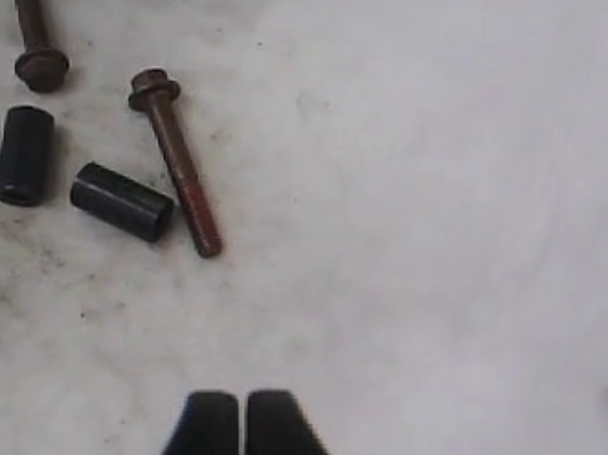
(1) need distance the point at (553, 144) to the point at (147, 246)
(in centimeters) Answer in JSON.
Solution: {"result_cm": 15.7}
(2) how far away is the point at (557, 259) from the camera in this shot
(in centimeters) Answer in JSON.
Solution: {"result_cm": 32.9}
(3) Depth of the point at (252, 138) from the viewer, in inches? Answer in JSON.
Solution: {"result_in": 13.5}
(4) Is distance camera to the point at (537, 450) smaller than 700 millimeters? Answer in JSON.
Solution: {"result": true}
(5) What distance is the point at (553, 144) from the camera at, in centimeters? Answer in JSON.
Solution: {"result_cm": 34.6}
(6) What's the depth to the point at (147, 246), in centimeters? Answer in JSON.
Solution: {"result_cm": 32.5}
